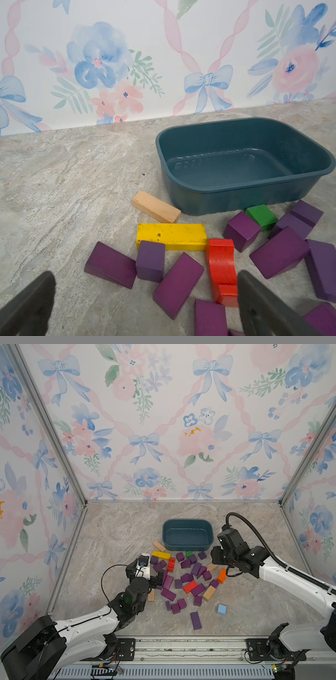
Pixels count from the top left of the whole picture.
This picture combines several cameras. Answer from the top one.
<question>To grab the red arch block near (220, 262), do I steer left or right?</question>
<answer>right</answer>
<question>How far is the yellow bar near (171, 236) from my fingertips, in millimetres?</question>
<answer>152</answer>
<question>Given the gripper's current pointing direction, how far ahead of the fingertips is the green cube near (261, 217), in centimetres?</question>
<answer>13.9</answer>
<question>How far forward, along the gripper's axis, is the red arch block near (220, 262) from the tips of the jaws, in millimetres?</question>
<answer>85</answer>
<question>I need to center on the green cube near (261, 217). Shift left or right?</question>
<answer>right</answer>
